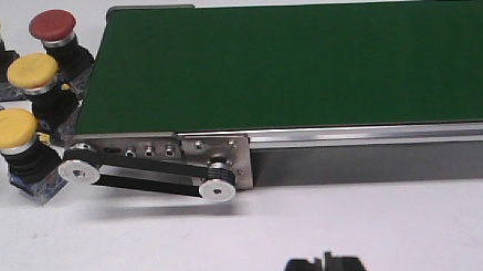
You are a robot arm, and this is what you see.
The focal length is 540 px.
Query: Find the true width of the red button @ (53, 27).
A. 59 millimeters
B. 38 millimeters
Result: B
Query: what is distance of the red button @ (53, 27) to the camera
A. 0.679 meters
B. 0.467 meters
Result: B
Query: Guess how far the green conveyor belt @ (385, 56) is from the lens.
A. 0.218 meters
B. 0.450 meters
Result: B
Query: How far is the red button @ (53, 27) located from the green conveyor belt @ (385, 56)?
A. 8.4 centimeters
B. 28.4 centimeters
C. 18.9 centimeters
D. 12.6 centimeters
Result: B
